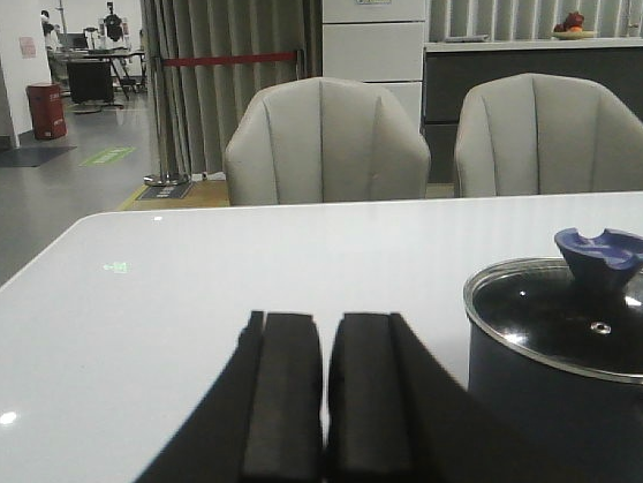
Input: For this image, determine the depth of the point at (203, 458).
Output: About 7.4 cm
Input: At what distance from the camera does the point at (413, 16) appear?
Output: About 254.8 cm
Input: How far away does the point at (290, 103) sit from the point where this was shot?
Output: About 125.3 cm
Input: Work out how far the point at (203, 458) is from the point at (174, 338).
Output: About 48.5 cm
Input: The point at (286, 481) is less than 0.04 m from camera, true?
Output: No
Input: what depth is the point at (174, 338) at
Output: About 53.9 cm
